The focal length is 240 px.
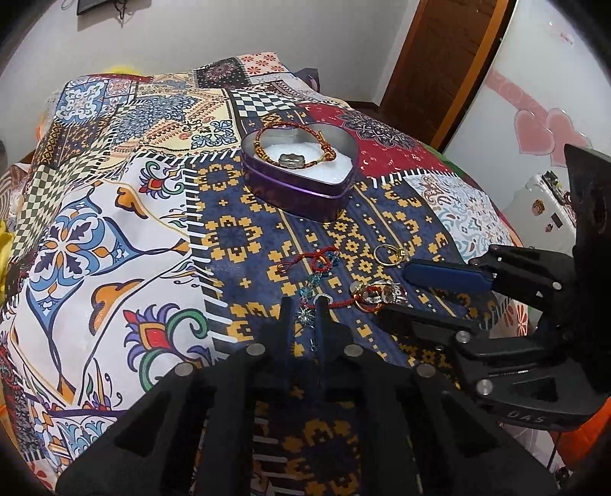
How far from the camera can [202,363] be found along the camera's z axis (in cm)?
8.5

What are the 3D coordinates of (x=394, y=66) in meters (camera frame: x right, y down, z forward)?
(0.756, -1.555, 1.476)

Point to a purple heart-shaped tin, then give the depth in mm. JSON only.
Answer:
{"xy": [301, 187], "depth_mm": 156}

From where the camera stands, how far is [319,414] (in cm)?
8.3

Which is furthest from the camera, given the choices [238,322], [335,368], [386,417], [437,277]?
[437,277]

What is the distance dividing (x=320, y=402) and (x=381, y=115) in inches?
90.27

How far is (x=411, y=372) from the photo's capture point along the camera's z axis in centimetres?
6.6

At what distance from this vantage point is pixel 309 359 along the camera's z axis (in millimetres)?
106

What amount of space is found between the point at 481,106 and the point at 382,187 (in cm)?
108.0

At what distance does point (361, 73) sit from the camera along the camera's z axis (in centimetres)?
154.7

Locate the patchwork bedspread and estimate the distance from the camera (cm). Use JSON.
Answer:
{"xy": [114, 213], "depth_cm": 12.2}

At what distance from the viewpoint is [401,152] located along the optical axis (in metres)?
0.25

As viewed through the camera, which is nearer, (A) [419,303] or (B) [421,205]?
(A) [419,303]

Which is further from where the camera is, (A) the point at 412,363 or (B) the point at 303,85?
(B) the point at 303,85

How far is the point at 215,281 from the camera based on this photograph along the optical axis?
12.7cm

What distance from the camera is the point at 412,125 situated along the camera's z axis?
5.216 feet

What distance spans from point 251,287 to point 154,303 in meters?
0.06

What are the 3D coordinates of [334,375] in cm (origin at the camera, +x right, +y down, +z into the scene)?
(0.9, 4.4, 7.1)

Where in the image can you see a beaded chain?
(310, 305)

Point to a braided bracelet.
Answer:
(294, 143)

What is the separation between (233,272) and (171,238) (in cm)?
5.3
